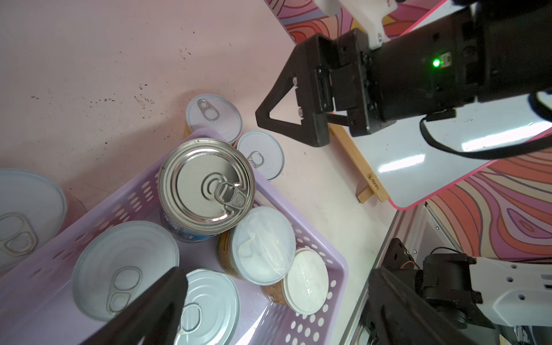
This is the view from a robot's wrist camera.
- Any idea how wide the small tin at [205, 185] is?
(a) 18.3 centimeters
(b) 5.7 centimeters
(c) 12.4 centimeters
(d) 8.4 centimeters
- (d) 8.4 centimeters
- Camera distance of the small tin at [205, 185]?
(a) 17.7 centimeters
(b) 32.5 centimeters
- (a) 17.7 centimeters
